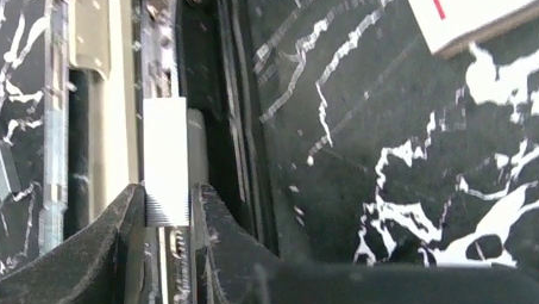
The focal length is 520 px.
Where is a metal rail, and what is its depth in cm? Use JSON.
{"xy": [93, 22], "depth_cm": 23.2}
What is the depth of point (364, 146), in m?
0.16
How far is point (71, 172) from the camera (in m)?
0.22
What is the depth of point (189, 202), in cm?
14.4
